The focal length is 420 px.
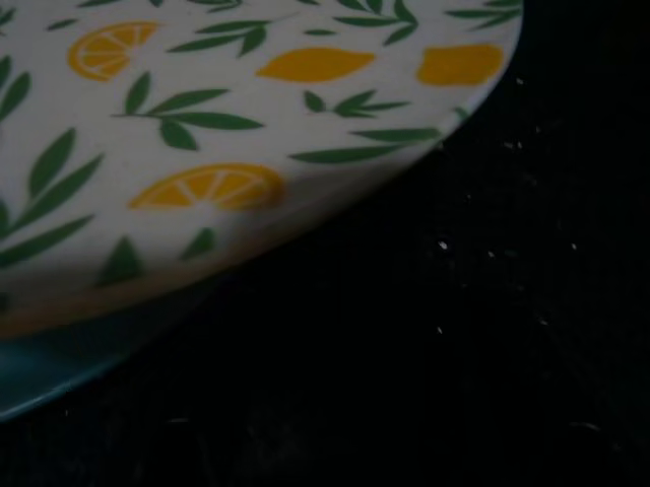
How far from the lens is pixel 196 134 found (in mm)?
91

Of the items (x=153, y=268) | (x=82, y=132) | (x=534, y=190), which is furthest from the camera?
(x=534, y=190)

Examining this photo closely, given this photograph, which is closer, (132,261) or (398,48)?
(132,261)

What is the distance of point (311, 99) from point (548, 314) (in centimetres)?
7.4

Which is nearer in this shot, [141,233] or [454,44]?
[141,233]

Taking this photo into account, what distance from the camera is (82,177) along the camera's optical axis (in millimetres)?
90

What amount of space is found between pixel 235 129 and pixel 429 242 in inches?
2.36

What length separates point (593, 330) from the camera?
3.85 inches

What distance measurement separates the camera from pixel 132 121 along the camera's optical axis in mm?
97

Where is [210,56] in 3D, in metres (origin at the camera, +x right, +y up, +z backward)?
(-0.031, 0.049, -0.108)

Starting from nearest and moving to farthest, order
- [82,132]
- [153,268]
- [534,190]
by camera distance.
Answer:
[153,268], [82,132], [534,190]

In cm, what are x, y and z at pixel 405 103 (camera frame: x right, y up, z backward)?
(1.7, 3.0, -9.1)

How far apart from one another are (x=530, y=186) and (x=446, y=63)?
0.183 ft

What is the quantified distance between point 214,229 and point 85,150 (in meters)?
0.041

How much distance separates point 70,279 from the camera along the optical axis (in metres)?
0.082

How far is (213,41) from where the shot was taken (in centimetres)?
11.4

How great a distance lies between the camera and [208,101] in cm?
9.7

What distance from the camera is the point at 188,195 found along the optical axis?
84 millimetres

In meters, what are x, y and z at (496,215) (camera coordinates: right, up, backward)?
(0.051, 0.008, -0.125)

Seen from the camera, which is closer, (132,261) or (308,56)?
(132,261)

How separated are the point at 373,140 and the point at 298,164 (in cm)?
1.6

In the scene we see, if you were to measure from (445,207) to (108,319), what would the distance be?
0.092 m

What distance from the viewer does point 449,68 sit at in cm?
9.9
